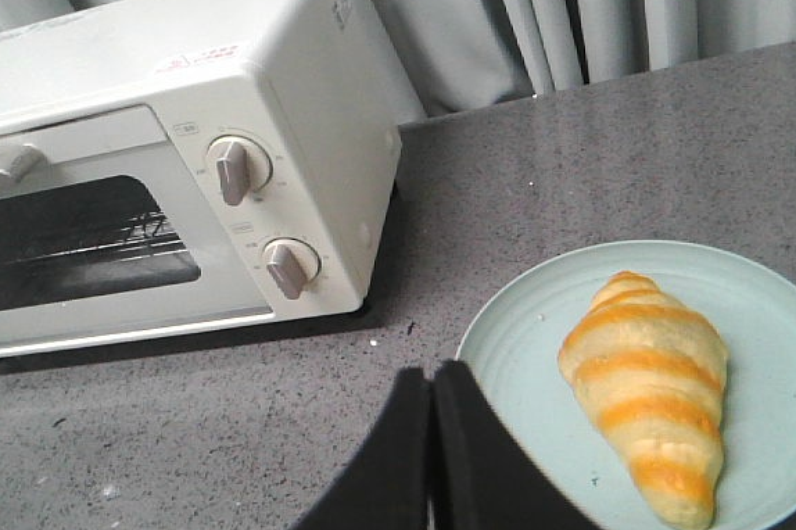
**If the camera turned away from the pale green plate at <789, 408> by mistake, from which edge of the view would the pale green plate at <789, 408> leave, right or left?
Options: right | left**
right

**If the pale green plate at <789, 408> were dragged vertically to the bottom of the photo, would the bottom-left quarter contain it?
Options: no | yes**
no

